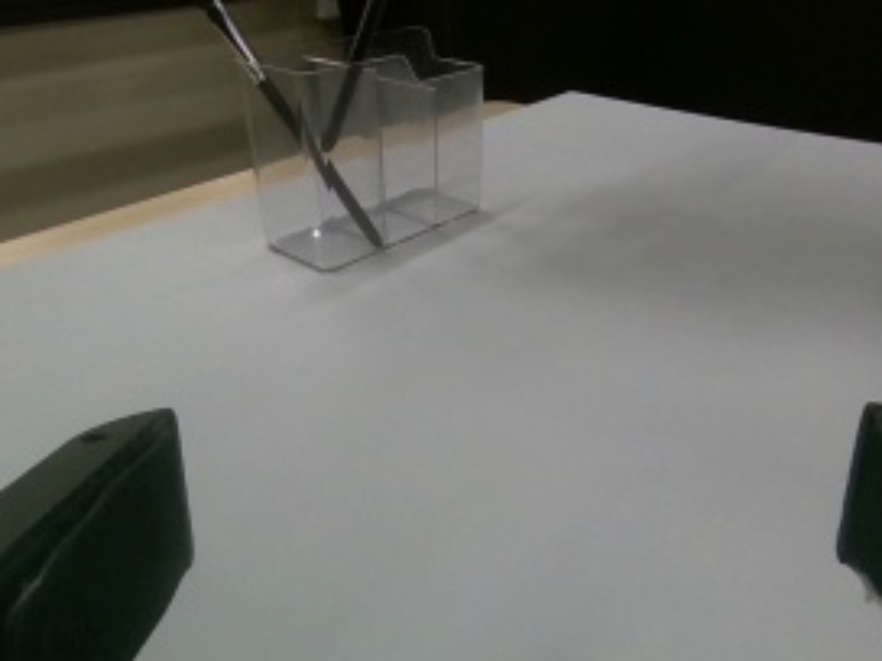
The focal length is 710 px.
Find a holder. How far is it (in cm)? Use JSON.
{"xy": [381, 150], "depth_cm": 36.3}
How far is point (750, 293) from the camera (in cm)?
34.9
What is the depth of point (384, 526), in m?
0.224
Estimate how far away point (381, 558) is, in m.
0.213
